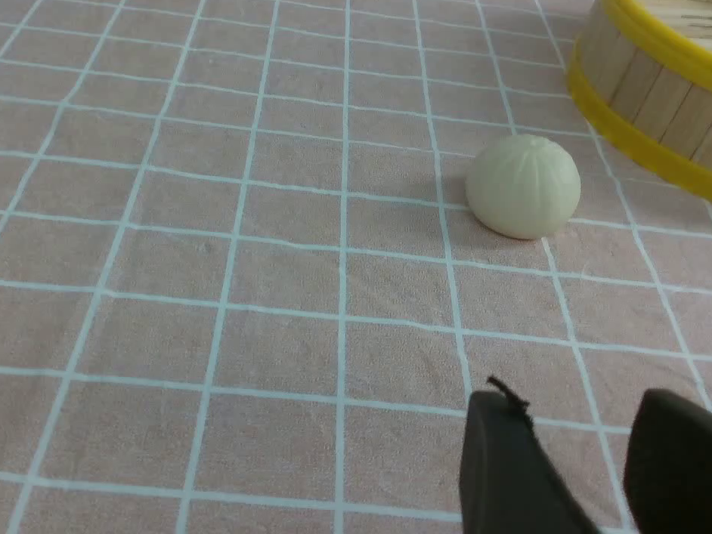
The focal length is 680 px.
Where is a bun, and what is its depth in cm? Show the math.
Pixel: (523, 186)
Opposite edges: (465, 187), (580, 187)
Size in pixels = 580 − 465 = 115 px
Physical size ≈ 5.1 cm
Depth = focal length × physical size / size in pixels = 680 × 5.1 / 115 = 30.2 cm
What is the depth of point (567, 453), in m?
0.241
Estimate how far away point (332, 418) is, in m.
0.239
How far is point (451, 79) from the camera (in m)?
0.420
